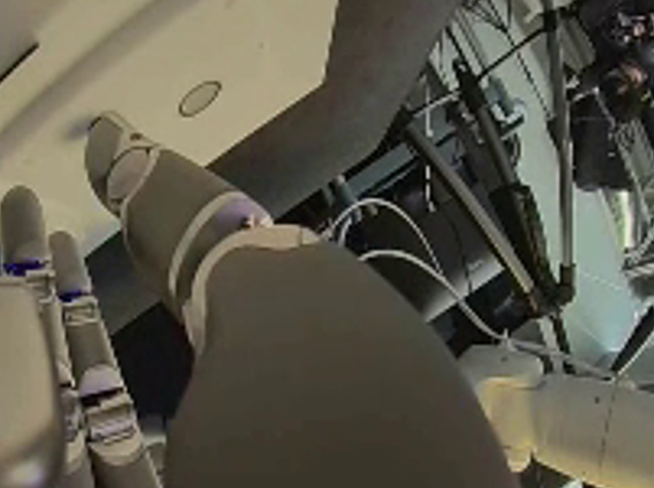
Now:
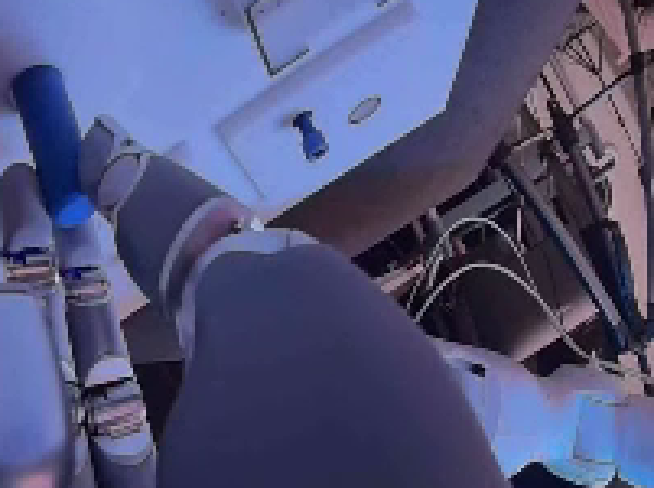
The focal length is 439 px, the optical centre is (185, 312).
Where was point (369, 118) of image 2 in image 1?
[209, 107]
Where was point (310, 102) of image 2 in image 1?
[106, 102]
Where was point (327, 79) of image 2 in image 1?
[117, 72]
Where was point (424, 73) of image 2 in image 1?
[284, 42]
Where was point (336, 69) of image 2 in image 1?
[134, 55]
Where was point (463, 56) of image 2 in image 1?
[339, 18]
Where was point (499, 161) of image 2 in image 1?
[400, 127]
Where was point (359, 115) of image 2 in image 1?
[193, 105]
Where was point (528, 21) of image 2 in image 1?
out of view
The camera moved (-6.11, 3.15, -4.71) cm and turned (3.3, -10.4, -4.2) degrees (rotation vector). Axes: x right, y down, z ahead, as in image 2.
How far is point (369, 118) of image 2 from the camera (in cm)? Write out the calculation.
Match in image 1: (209, 107)
Lens distortion: too large to triangulate
Estimated depth ≈ 26.3 cm
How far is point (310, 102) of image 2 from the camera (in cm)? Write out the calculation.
Match in image 1: (106, 102)
Lens distortion: too large to triangulate
Estimated depth ≈ 21.5 cm
